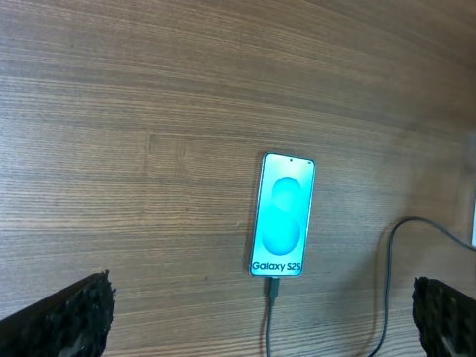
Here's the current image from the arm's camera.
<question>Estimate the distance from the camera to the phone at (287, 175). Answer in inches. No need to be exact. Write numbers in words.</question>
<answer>Fifteen inches</answer>
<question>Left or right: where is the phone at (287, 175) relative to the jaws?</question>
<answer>Right</answer>
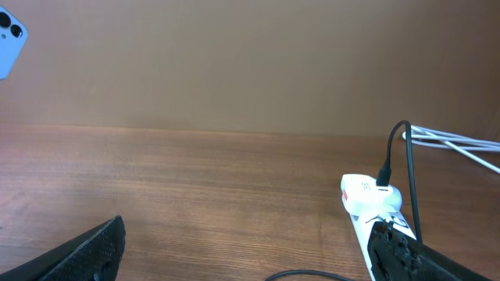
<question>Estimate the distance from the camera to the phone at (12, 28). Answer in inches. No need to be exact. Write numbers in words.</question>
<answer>Nine inches</answer>
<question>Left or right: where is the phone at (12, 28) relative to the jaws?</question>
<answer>Left</answer>
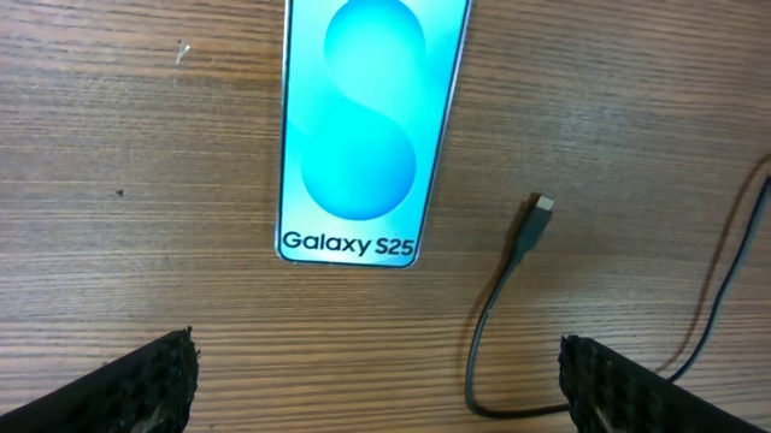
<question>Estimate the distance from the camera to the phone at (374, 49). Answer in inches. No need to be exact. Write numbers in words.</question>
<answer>Six inches</answer>
